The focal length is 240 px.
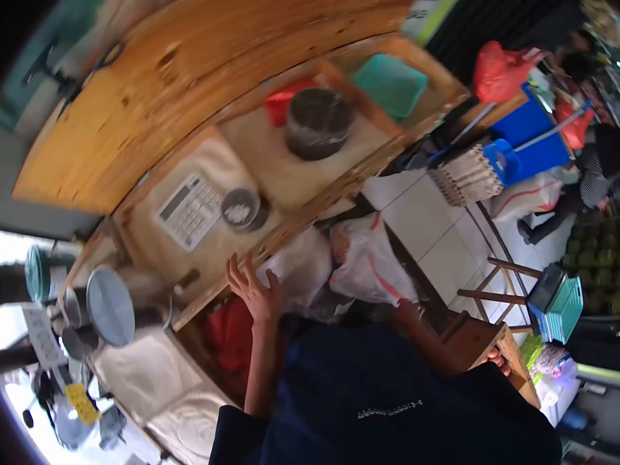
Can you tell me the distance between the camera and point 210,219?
2.101 feet

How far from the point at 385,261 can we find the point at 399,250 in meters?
0.62

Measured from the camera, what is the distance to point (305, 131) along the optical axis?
56.5cm

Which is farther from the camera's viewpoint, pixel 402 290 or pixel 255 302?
pixel 402 290

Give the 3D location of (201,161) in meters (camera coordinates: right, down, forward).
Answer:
(-0.318, -0.207, 0.620)

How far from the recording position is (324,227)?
4.384 ft

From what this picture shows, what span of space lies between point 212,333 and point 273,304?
40.7 centimetres

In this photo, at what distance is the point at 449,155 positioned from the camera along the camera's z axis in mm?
1276

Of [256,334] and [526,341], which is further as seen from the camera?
[526,341]

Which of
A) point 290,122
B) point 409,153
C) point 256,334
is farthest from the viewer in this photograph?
point 409,153

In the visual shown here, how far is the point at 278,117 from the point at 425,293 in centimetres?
131.3

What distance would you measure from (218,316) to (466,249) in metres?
1.57

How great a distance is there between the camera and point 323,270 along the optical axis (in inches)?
46.08

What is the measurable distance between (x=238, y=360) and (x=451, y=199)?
1.56 metres

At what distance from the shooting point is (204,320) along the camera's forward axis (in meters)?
0.72

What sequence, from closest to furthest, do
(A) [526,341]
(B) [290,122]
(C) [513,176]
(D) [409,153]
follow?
(B) [290,122]
(D) [409,153]
(C) [513,176]
(A) [526,341]

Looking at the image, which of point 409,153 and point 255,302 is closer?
point 255,302

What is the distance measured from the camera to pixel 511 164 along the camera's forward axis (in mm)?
990

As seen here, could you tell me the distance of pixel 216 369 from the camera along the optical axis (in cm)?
60.4

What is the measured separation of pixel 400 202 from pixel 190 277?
175.8 cm

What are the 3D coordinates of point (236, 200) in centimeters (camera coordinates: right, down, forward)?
(-18.7, -8.1, 57.9)

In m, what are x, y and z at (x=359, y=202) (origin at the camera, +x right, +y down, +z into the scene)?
(0.286, -0.172, 1.351)

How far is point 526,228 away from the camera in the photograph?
1344mm
